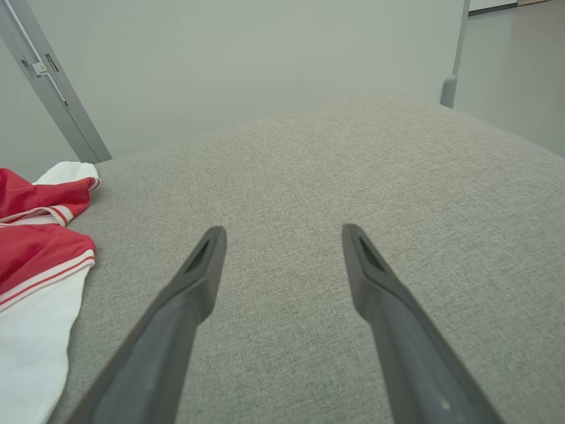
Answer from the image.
the spot at pixel (356,47) z-depth (cm):
72.4
Distance (the spot at pixel (362,193), the spot at pixel (47,320)) (cm):
26.4
more remote of the spot at pixel (47,320) and the spot at pixel (362,193):
spot at pixel (362,193)
the spot at pixel (10,218) vs the spot at pixel (166,87) farther:
spot at pixel (166,87)
